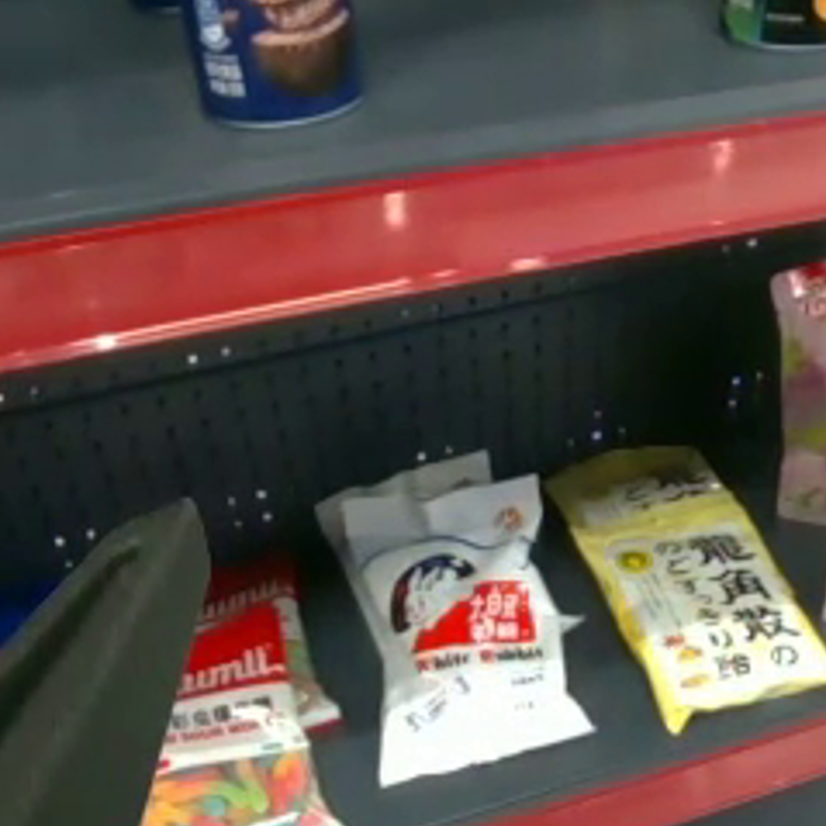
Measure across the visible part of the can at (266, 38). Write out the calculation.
Actual size ≈ 6.1 cm
Edge pixels: (194, 47), (355, 27)
Size in pixels = sqrt((355 - 194)^2 + (47 - 27)^2) = 162 px
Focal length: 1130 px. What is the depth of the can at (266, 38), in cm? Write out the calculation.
Depth = focal length * actual size / size in pixels = 1130 * 6.1 / 162 = 42.5 cm
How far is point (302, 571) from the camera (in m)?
0.872
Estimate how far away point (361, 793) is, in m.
0.730
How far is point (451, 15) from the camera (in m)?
0.538
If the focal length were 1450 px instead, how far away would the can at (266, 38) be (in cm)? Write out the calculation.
Depth = focal length * actual size / size in pixels = 1450 * 6.1 / 162 = 54.6 cm
